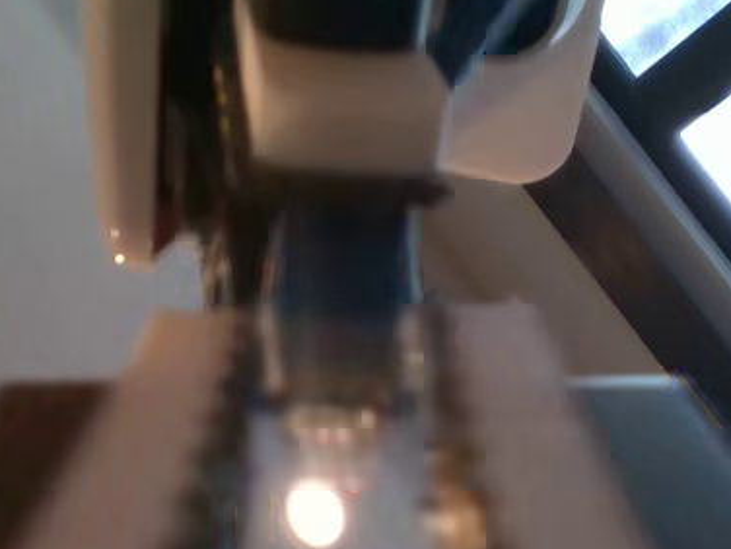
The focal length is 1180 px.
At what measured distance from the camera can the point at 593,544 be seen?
8.5 cm

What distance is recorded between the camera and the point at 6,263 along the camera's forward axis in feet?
3.00

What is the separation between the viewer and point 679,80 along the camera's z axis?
235.2cm

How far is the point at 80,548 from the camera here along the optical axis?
86mm

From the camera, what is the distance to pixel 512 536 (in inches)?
3.40

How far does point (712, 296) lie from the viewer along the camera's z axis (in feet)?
7.06
